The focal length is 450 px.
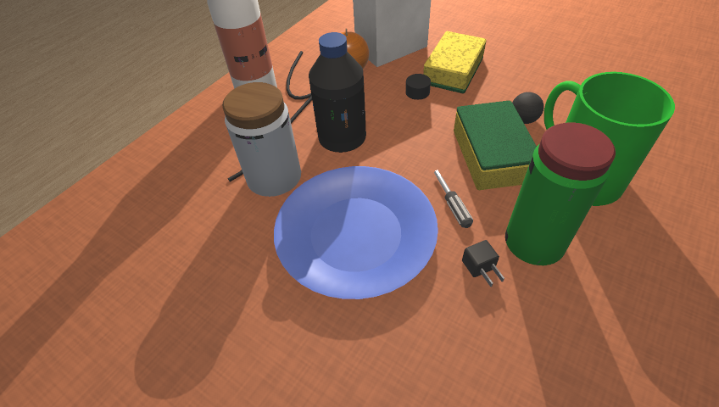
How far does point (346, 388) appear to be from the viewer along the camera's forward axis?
38.1cm

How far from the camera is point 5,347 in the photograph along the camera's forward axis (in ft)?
1.375

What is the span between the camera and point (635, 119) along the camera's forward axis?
1.562 ft

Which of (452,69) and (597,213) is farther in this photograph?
(452,69)

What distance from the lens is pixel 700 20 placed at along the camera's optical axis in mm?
719

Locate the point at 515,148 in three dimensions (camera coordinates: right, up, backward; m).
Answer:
(0.174, 0.061, -0.498)

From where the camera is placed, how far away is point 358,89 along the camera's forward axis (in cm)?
50.6

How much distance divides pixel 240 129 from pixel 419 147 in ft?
0.748

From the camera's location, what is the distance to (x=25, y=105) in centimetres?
192.8

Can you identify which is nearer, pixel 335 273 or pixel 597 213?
pixel 335 273

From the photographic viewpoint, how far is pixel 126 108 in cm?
188.0

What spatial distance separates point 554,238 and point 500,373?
12.9 cm

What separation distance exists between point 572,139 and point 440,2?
0.533 metres

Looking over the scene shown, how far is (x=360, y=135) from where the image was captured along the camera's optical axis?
1.833ft

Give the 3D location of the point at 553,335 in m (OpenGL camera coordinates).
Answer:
(0.174, -0.119, -0.402)

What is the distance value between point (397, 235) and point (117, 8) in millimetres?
2645

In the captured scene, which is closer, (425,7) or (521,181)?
(521,181)
